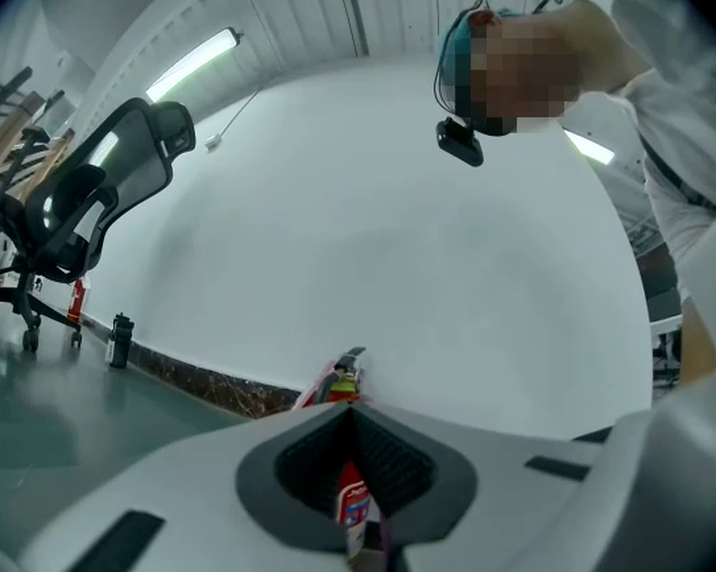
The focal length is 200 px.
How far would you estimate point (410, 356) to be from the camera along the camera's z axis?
38.7 cm

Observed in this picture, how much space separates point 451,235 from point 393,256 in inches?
6.22

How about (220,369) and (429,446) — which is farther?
(220,369)

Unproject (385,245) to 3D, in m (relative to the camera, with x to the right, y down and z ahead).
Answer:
(0.068, -0.100, 0.486)

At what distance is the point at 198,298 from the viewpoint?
1.769ft

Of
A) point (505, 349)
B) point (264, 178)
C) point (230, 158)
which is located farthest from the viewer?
point (230, 158)

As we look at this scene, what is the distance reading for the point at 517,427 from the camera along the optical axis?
0.961 feet

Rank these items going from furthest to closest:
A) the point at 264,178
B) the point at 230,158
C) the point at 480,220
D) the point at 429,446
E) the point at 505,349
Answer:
the point at 230,158, the point at 264,178, the point at 480,220, the point at 505,349, the point at 429,446

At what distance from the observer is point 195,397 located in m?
0.422

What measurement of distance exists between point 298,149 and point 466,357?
90.4 centimetres

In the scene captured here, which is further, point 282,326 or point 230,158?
point 230,158

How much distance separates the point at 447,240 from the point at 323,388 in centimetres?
42.9

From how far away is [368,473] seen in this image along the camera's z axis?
0.257ft

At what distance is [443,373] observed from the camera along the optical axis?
1.192 ft

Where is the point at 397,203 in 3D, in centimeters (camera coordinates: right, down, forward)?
(10.8, -22.7, 52.6)

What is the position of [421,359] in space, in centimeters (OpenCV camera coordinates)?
(13.1, 14.9, 38.1)

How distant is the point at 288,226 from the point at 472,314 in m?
0.541

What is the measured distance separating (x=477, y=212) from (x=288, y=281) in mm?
534

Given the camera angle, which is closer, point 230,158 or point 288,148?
point 288,148

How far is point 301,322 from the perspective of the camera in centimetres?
45.1

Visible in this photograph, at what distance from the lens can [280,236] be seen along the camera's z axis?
55.5 cm

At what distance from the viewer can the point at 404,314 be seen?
1.378 feet

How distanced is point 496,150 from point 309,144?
2.292 feet
